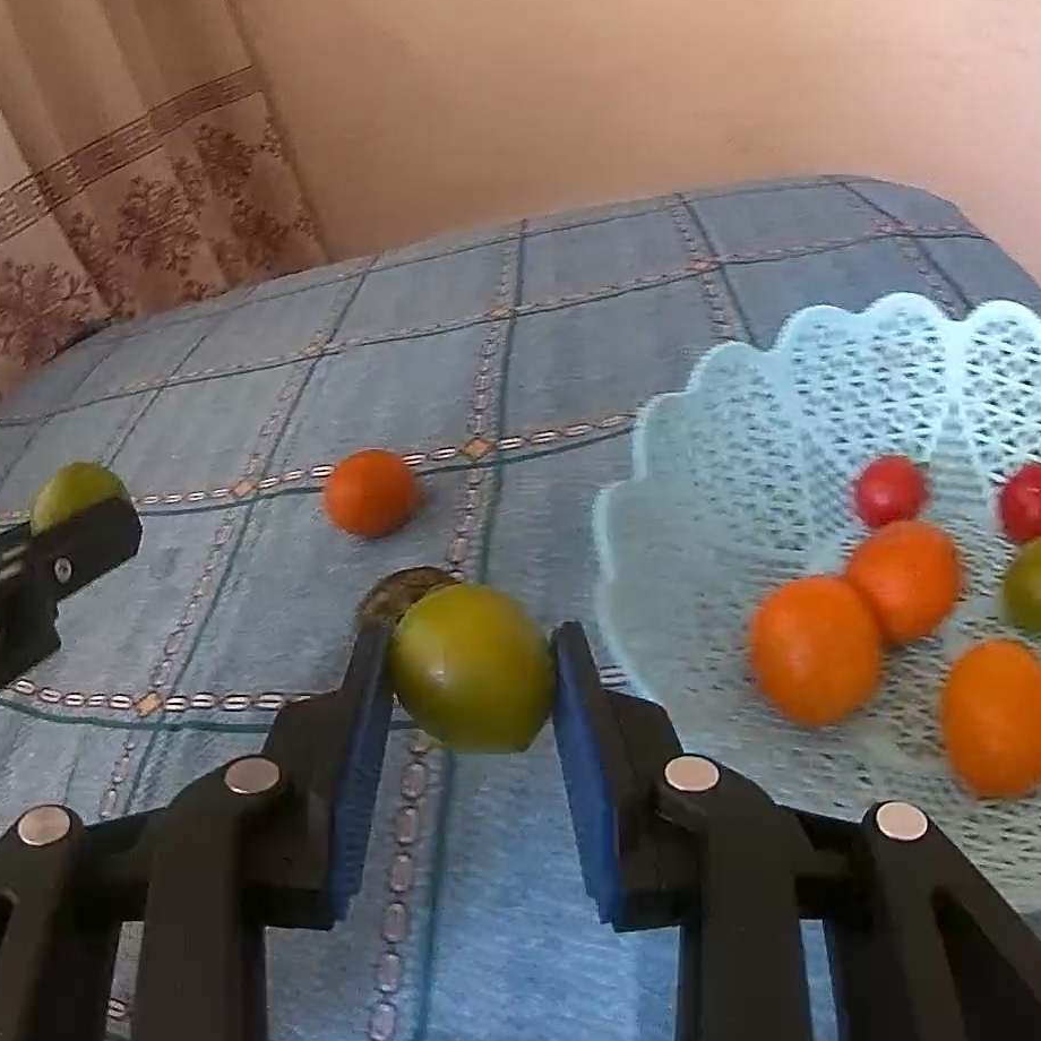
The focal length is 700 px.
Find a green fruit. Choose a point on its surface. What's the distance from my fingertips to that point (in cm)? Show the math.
Where the fingertips would meet: at (472, 665), depth ≈ 12.9 cm
Green fruit: at (470, 661), depth ≈ 10.9 cm
Ahead = object depth − fingertip depth = 10.9 − 12.9 = -2.0 cm
Right of the fingertips ≈ 0.0 cm
Down from the fingertips ≈ -0.6 cm
Total distance = √(ahead² + right² + down²) = √((-2.0)² + 0.0² + (-0.6)²) = 2.1 cm
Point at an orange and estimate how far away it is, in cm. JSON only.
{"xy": [997, 702], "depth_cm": 12.8}
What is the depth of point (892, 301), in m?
0.22
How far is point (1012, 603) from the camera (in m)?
0.16
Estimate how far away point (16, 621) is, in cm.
11.4
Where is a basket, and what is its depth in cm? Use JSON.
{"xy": [733, 502], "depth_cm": 22.4}
